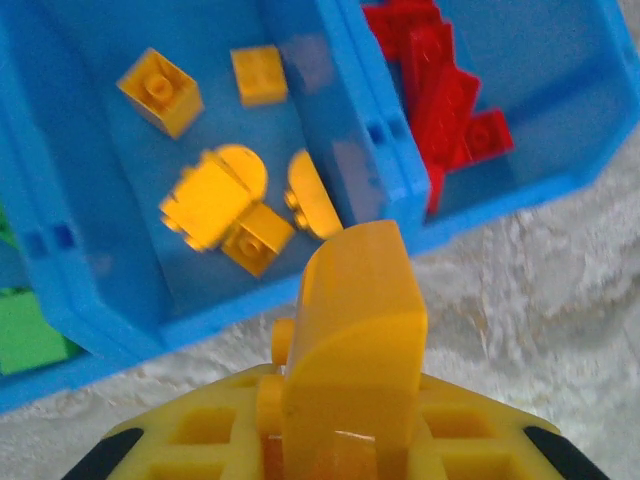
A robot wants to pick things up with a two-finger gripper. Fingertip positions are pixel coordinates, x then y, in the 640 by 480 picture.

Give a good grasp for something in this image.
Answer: [[125, 68], [219, 130]]

